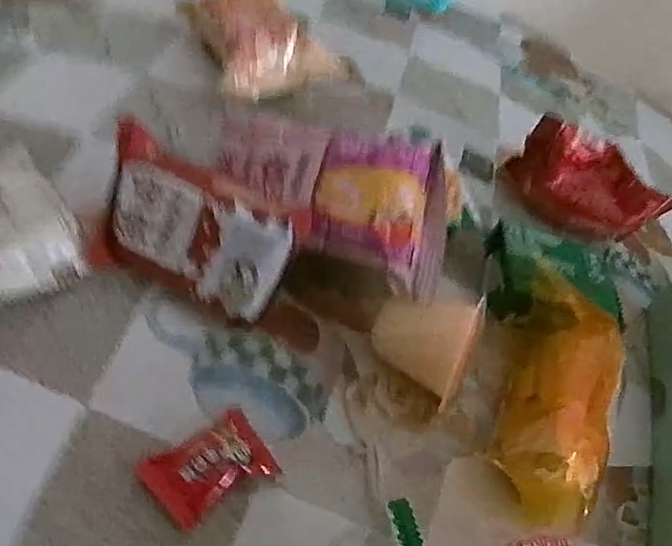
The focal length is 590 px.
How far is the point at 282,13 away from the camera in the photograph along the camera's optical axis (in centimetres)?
30.5

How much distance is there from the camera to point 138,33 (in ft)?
1.085

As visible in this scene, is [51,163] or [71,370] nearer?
[71,370]

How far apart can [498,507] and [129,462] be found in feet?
0.474

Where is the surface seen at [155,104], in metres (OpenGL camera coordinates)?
(-0.089, 0.093, -0.292)

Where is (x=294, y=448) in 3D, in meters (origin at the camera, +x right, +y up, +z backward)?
(-0.014, -0.063, -0.204)

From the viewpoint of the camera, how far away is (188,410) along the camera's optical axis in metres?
0.200

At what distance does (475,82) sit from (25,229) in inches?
12.30

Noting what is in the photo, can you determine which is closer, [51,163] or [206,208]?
[206,208]

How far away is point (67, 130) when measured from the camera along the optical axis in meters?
0.267

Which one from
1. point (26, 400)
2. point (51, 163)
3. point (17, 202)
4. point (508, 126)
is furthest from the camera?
point (508, 126)

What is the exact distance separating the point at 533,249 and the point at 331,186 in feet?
0.355

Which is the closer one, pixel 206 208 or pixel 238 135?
pixel 206 208

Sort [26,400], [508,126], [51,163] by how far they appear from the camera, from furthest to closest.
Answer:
1. [508,126]
2. [51,163]
3. [26,400]

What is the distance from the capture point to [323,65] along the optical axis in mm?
299

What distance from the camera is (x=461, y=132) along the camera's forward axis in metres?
0.348

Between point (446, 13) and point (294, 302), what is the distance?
1.102 feet

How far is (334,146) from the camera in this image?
0.731ft

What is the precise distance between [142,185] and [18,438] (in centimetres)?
10.2

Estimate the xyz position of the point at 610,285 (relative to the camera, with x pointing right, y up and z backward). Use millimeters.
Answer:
(141, 2, -276)

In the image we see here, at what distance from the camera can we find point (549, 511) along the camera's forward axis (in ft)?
0.643

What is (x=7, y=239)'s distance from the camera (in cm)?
19.9

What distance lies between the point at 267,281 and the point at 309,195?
37 mm
